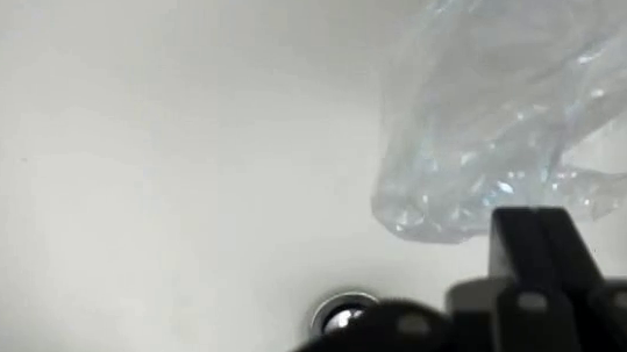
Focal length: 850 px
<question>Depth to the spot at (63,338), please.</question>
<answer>39.7 cm</answer>
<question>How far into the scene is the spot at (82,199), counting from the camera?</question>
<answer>38.5 cm</answer>
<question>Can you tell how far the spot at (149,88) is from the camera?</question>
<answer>37.3 cm</answer>
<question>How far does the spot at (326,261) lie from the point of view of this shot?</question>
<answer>39.2 cm</answer>
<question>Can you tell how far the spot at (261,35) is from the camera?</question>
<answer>36.5 cm</answer>
